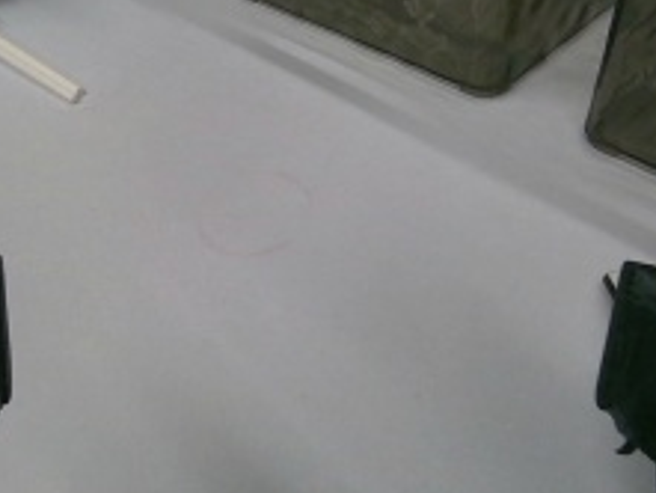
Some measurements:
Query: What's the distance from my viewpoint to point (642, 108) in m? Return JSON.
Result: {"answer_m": 0.207}
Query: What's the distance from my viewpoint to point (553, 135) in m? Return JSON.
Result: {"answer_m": 0.231}
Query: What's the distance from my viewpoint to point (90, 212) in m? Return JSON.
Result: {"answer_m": 0.226}
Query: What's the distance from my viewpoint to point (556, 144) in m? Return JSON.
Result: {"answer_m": 0.228}
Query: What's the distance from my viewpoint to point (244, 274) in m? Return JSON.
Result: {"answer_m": 0.202}
